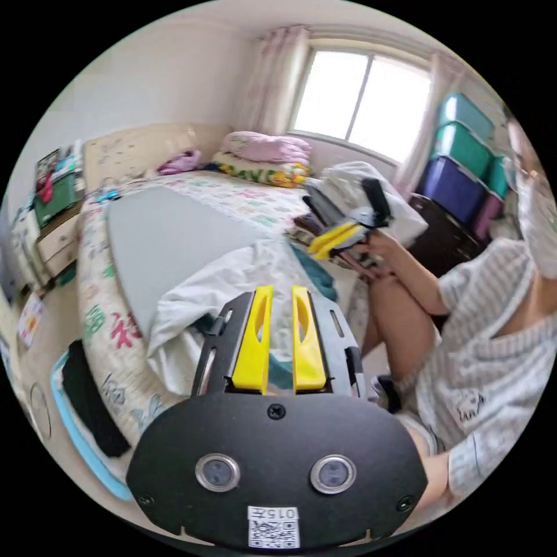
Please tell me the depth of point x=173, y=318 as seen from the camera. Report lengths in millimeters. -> Somewhere near 248 mm.
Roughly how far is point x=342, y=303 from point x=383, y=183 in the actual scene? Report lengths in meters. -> I get 0.495 m.
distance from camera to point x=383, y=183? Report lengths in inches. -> Approximately 18.2 in.
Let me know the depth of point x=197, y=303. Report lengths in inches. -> It's about 11.6 in away.
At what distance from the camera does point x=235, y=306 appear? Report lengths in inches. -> Its depth is about 3.9 in.
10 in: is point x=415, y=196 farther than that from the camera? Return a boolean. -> true
